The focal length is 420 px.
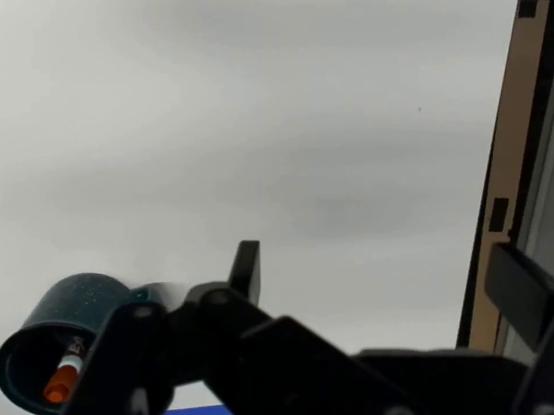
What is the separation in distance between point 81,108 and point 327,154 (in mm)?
229

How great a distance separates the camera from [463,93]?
412mm

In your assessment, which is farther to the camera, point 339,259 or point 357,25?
point 339,259

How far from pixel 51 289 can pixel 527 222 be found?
145.8 centimetres

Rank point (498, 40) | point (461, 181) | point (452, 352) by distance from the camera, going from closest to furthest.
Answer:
point (452, 352) → point (498, 40) → point (461, 181)

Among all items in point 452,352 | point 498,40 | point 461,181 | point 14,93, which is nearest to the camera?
point 452,352

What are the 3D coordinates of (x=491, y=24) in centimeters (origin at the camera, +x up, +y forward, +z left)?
(17.1, 39.0, -20.1)

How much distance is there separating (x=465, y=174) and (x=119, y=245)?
0.37 metres

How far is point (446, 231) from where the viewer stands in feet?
1.54

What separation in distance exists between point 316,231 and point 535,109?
1.18 m

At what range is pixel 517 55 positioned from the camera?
123.2 centimetres

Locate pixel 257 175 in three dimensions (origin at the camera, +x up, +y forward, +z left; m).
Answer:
(0.032, 0.421, 0.020)

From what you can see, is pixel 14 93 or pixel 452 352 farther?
pixel 14 93

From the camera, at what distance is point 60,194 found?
1.338ft

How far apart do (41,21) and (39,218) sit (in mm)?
177

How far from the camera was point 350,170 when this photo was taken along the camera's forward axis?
0.43 m

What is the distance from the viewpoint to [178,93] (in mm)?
384

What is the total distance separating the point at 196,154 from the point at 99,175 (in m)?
0.09

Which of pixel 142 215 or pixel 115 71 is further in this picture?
pixel 142 215

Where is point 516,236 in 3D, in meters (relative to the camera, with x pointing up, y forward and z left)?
(-0.103, 1.456, -0.838)

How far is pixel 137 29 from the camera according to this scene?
36.1 cm

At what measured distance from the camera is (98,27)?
35.8cm

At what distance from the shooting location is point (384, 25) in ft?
1.25
